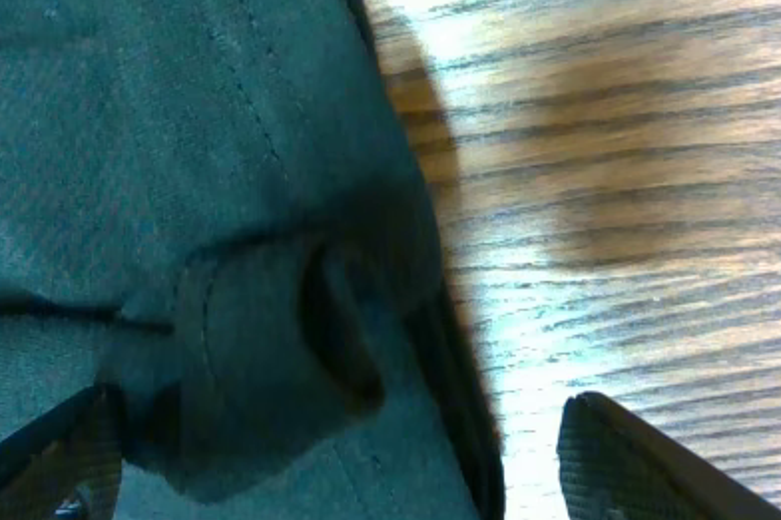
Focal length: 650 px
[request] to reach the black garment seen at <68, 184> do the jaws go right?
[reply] No.
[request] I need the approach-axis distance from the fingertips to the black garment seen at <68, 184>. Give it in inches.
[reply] 1.8
